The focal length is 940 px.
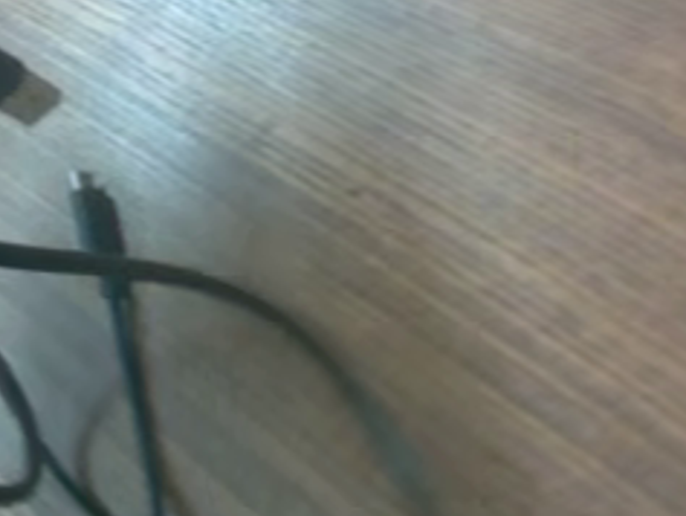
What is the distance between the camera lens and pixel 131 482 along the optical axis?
0.874 feet

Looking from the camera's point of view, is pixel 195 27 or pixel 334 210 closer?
pixel 334 210

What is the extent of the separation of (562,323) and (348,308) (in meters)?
0.052

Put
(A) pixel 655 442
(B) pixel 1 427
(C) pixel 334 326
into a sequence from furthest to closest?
(B) pixel 1 427 → (C) pixel 334 326 → (A) pixel 655 442

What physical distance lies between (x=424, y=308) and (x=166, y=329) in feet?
0.241

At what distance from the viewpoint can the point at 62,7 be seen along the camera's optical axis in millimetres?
304

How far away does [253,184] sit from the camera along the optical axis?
273 millimetres

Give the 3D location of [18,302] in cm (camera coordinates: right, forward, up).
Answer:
(-10.3, 28.8, -1.4)

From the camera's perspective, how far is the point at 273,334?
0.263 m

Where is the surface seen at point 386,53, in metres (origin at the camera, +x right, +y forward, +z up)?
(0.010, 0.269, 0.056)

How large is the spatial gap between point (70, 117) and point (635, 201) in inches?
6.47

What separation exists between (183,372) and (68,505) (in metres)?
0.055

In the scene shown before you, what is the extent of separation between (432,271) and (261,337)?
4.9cm

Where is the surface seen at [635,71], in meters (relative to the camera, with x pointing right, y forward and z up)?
(0.067, 0.250, 0.045)

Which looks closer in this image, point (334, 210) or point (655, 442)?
point (655, 442)

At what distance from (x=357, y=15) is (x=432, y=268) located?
0.075m

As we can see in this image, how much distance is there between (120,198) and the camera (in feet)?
0.934

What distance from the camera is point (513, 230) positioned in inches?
9.88

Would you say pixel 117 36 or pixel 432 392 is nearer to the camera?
pixel 432 392

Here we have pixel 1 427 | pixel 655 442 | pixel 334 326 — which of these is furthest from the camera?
pixel 1 427

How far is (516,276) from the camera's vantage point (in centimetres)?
24.9

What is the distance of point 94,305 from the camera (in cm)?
28.0

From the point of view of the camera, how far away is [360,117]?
26.7cm
